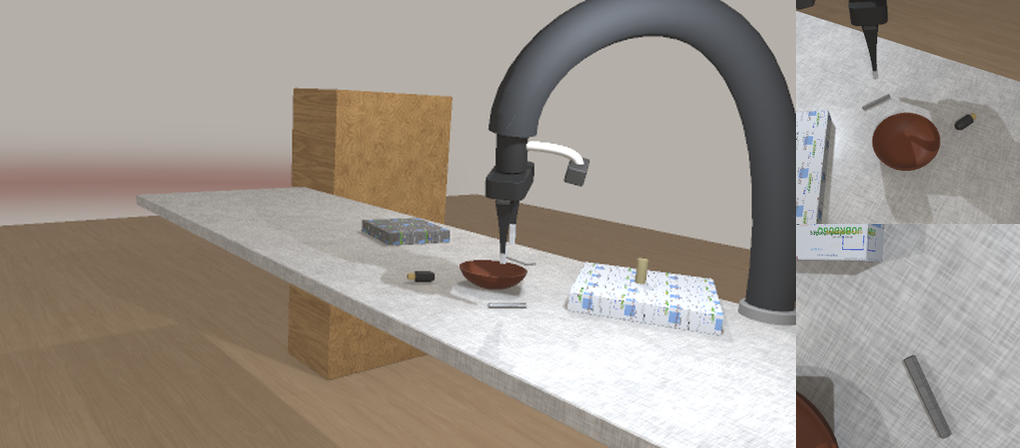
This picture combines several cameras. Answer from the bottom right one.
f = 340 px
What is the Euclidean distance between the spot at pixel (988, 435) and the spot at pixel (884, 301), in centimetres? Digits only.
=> 12.0
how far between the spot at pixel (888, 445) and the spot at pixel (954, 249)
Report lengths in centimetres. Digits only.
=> 15.2
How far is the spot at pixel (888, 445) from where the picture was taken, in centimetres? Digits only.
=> 25.3
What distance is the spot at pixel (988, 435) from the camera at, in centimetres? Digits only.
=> 23.3
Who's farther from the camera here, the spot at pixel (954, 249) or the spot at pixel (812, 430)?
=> spot at pixel (812, 430)
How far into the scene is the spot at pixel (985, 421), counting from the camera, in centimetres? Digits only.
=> 23.1
